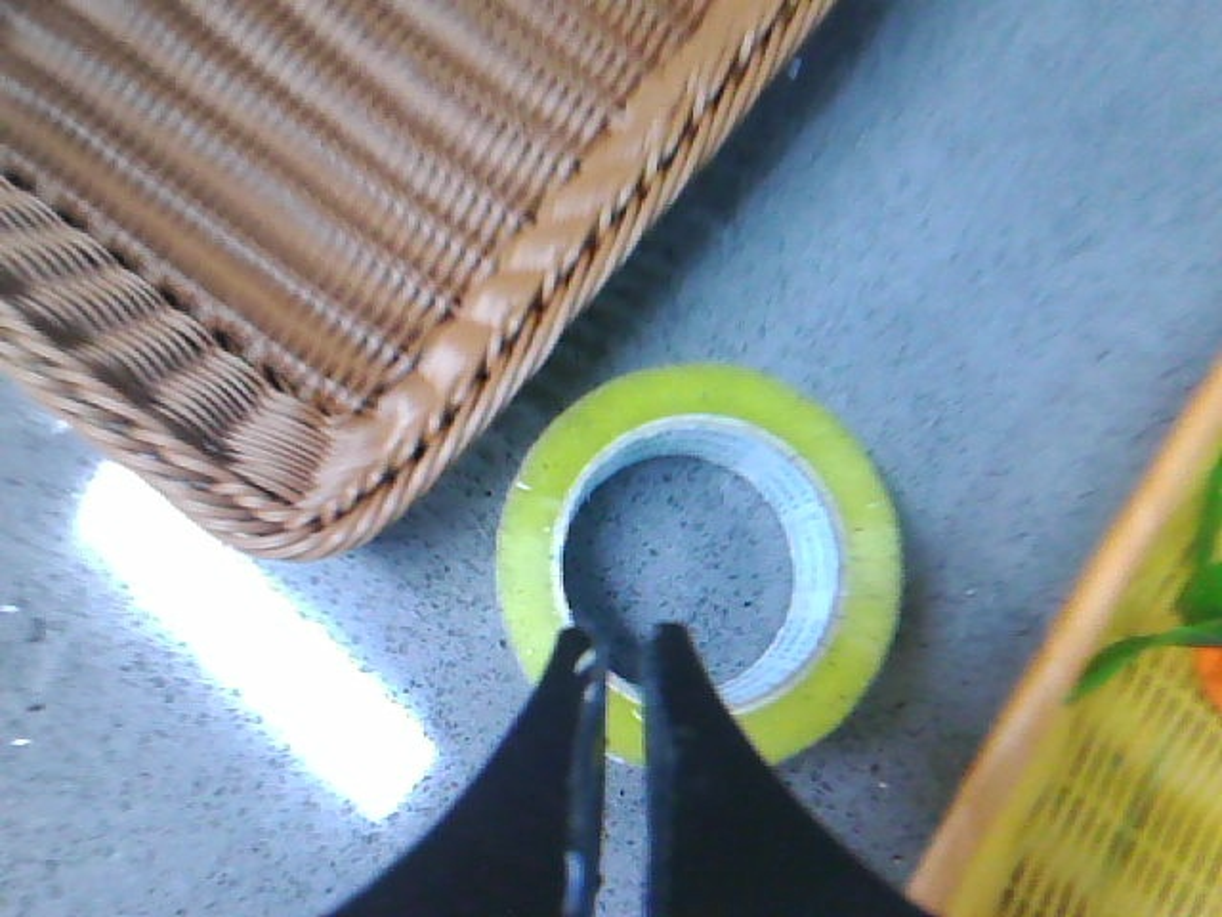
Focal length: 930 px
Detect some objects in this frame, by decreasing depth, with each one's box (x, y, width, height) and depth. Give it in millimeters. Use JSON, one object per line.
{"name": "brown wicker basket", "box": [0, 0, 831, 558], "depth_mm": 297}
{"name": "yellow basket", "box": [911, 363, 311, 554], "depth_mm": 283}
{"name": "green tape roll", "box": [496, 365, 405, 397], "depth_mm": 256}

